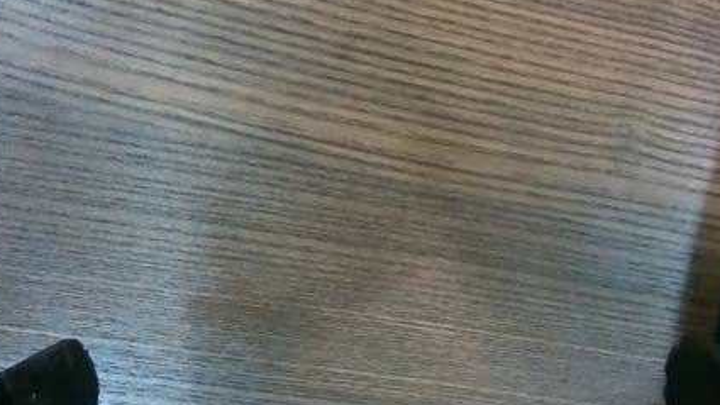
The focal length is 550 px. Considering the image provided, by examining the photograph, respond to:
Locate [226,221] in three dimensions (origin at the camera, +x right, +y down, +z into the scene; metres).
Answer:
(-0.033, 0.004, 0.137)

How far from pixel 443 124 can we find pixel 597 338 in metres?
0.070

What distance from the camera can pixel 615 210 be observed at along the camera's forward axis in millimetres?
142

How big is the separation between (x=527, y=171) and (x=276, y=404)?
0.087 meters

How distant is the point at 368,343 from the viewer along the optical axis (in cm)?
14.2

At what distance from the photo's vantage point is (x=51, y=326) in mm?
137

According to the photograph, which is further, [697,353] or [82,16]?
[82,16]

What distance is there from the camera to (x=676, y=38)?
0.454ft

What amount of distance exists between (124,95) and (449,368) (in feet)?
0.347

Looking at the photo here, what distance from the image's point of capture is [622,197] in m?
0.142

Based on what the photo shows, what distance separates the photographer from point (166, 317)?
138mm

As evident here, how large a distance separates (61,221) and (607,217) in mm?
137

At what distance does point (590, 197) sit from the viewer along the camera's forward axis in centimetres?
14.1

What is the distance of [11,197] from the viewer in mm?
133

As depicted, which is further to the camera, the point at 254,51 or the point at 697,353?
the point at 254,51

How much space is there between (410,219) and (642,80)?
0.233 ft

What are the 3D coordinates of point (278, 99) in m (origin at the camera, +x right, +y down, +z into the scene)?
(-0.020, -0.025, 0.135)

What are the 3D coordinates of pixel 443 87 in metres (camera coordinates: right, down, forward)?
(0.021, -0.029, 0.136)

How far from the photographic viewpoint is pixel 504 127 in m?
0.138

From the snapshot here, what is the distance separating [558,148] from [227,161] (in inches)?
3.29

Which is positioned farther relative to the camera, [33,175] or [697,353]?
[33,175]
